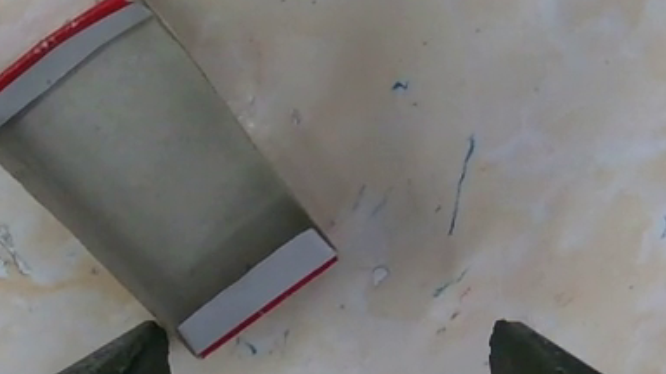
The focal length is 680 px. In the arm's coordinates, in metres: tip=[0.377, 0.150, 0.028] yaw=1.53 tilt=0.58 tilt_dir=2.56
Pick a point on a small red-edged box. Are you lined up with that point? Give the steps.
Small red-edged box: at (104, 120)
Spot straight below the gripper: (315, 305)
Gap right in the image ≈ -0.041 m
Gap up in the image ≈ 0.046 m
Image right, in the arm's axes = (cos(yaw), sin(yaw)) = (cos(1.53), sin(1.53)) = (0.041, 0.999)
Image up, in the arm's axes = (-sin(yaw), cos(yaw)) = (-0.999, 0.041)
Move = gap right · image right + gap up · image up = -0.041 · (0.041, 0.999) + 0.046 · (-0.999, 0.041) = (-0.048, -0.039) m
Goal = tip + move = (0.377, 0.150) + (-0.048, -0.039) = (0.329, 0.111) m
Length of the move = √((-0.048)² + (-0.039)²) = 0.062 m
Lined up (within 0.02 m)? 0.062 ≥ 0.02, so no
